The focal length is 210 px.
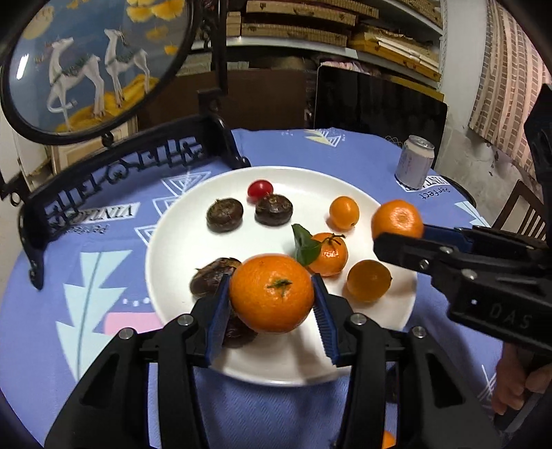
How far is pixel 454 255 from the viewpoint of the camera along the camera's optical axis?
2.64 inches

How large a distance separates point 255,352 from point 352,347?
9.3 centimetres

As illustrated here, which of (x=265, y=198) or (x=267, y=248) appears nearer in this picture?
(x=267, y=248)

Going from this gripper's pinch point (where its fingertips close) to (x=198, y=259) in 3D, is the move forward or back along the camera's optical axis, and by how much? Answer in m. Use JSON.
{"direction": "forward", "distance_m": 0.066}

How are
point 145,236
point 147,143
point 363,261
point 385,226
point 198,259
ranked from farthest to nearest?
point 147,143
point 145,236
point 198,259
point 363,261
point 385,226

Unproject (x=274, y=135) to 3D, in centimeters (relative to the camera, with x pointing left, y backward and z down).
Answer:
(-0.1, -45.9, -20.7)

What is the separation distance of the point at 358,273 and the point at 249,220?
134 mm

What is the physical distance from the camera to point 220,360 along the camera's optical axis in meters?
0.111

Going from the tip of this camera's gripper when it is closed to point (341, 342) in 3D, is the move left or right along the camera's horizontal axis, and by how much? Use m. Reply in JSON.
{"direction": "right", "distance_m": 0.026}

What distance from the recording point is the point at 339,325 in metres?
0.076

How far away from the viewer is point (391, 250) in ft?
0.356

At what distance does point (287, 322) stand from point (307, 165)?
31.4cm

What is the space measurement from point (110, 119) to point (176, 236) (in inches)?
7.63

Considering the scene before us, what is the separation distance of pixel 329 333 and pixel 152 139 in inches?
12.59

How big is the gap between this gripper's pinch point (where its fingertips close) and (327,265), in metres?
0.062

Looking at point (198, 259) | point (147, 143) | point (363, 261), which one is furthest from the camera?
point (147, 143)

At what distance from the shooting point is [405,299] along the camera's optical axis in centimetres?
14.5

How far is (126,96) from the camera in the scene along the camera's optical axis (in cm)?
19.2

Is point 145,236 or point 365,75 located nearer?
point 145,236

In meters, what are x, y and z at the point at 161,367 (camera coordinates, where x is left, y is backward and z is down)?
(0.035, -0.049, 0.045)

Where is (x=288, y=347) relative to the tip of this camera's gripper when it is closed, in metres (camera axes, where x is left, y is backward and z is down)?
(-0.012, -0.010, 0.057)

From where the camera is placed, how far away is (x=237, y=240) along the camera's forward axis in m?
0.220

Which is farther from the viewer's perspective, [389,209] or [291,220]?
[291,220]

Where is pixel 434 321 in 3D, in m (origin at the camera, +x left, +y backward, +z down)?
(-0.166, -0.154, 0.099)

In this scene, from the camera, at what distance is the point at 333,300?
92 mm

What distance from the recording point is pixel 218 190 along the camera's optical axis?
0.829 ft

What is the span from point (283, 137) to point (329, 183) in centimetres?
23.3
